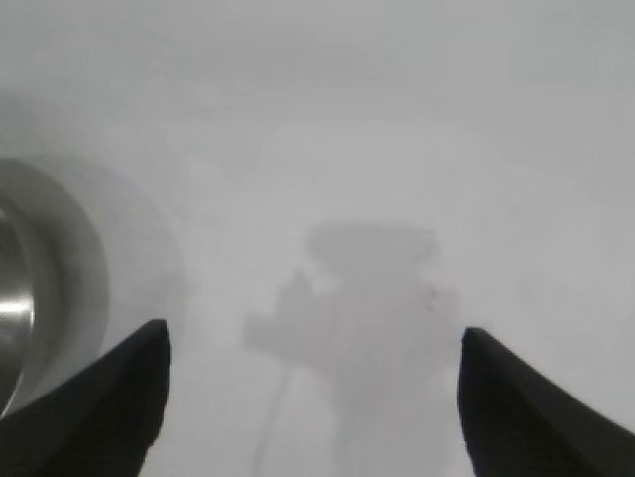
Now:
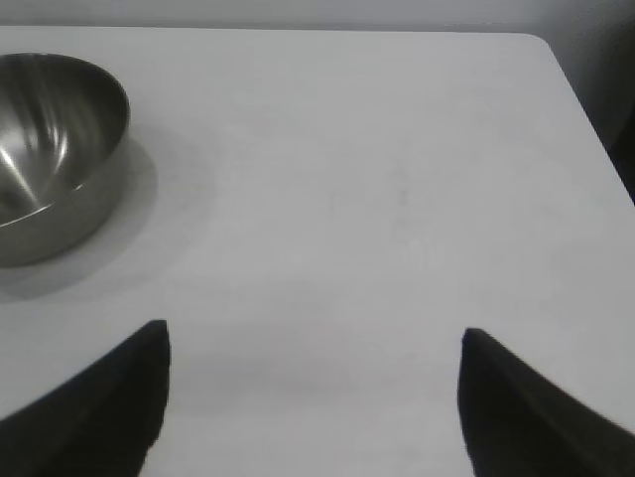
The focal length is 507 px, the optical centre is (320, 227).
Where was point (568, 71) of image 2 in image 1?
out of view
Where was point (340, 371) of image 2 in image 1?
out of view
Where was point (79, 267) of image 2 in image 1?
hidden
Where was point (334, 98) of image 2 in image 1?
[346, 169]
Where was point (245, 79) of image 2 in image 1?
[248, 138]
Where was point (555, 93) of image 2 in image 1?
[600, 160]
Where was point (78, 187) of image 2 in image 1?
hidden
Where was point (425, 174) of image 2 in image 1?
[436, 291]
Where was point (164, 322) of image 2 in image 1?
on the gripper
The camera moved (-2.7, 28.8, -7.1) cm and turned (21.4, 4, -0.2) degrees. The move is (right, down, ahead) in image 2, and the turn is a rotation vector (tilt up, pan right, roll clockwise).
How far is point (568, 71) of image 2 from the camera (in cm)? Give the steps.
Same point in image 1: out of view, so can't triangulate
Depth ≈ 75.3 cm
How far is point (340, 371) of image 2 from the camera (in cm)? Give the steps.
Same point in image 1: out of view, so can't triangulate
Depth ≈ 36.9 cm
